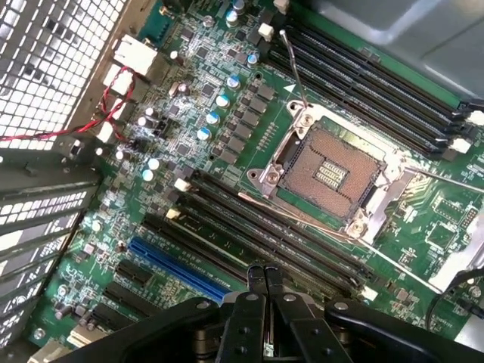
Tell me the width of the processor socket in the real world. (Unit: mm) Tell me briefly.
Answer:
About 59 millimetres, judging by the image.
